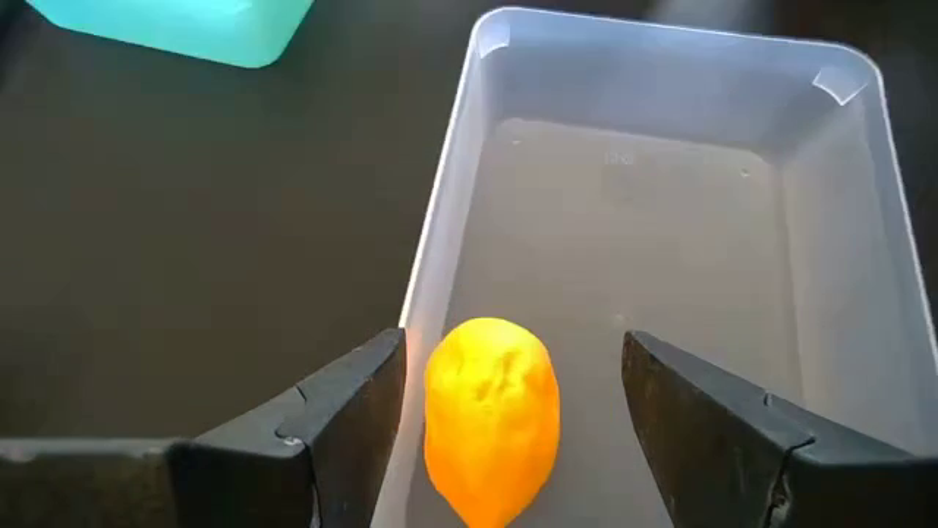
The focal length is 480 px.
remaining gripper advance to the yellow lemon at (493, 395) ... 48 millimetres
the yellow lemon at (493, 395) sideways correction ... left 3 millimetres
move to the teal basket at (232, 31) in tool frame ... left 152 millimetres, then up 92 millimetres, then forward 209 millimetres
